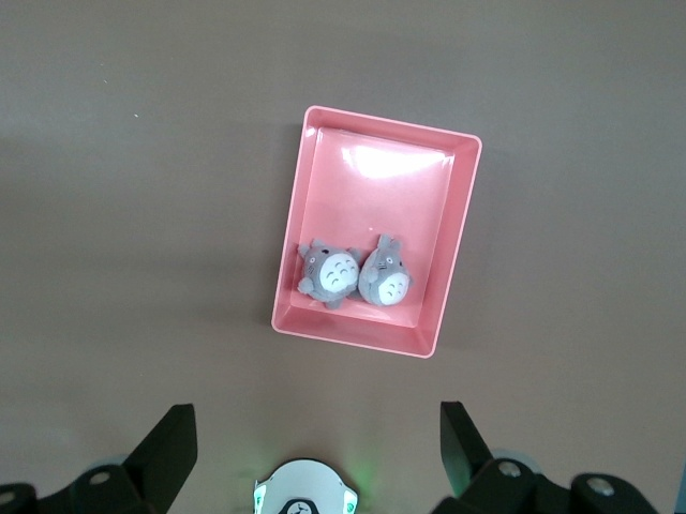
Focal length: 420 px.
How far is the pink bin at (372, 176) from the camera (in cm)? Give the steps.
Actual span ≈ 24.8 cm
Edge pixels: (289, 217), (456, 249)
Span in the image = √((456 - 289)² + (249 - 217)²) = 170 px
Distance from the camera = focal length × actual span / span in the image = 420 × 24.8 / 170 = 61.3 cm
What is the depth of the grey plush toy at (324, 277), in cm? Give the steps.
Actual span ≈ 8.6 cm
Edge pixels: (319, 300), (332, 246)
Span in the image = √((332 - 319)² + (300 - 246)²) = 56 px
Distance from the camera = focal length × actual span / span in the image = 420 × 8.6 / 56 = 64.5 cm
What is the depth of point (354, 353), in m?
0.71
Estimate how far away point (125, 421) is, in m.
0.75
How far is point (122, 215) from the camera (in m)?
0.68
